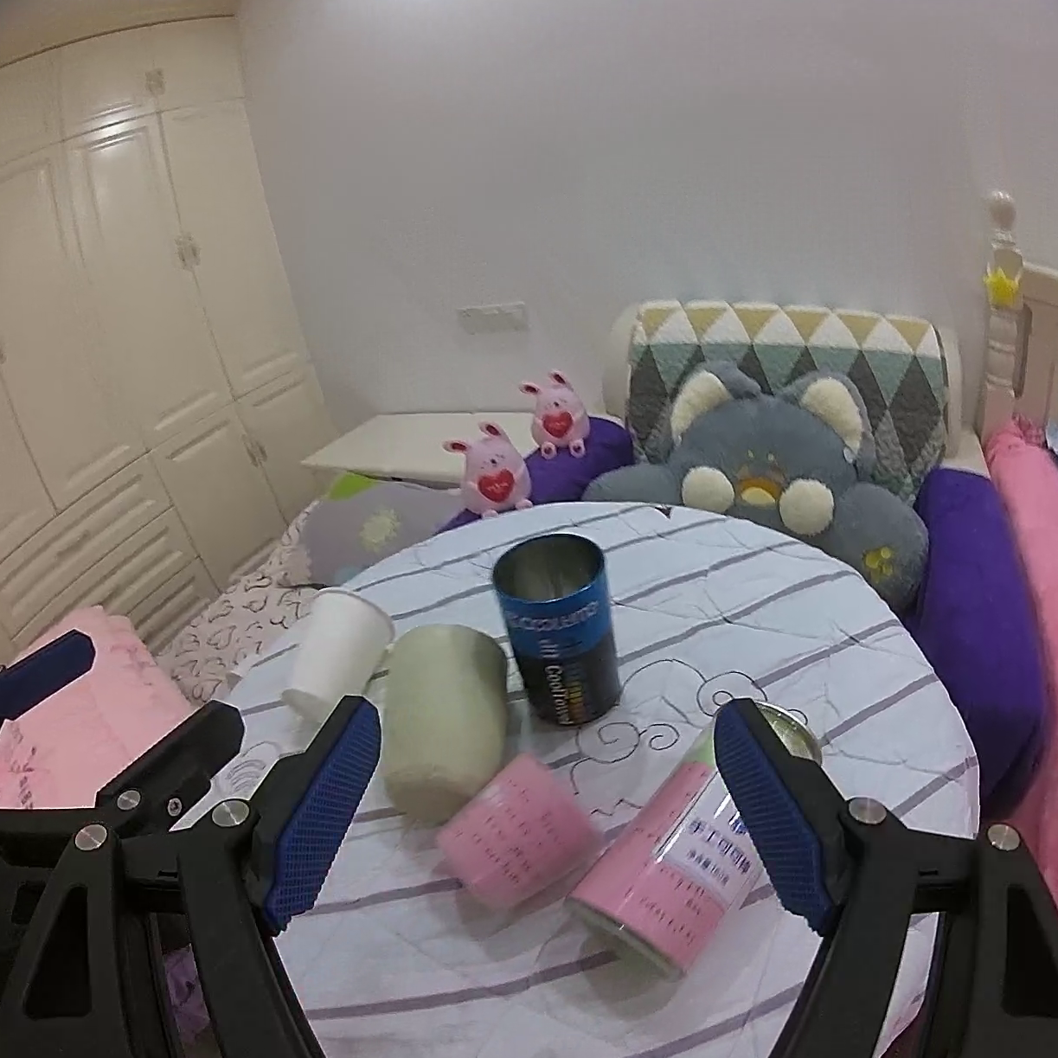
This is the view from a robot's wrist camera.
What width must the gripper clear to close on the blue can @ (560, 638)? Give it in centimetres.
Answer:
6
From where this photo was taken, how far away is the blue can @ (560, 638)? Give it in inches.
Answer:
11
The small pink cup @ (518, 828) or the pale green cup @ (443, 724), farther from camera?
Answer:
pale green cup
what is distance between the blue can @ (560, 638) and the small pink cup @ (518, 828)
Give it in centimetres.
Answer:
11
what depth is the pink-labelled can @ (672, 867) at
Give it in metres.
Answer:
0.19
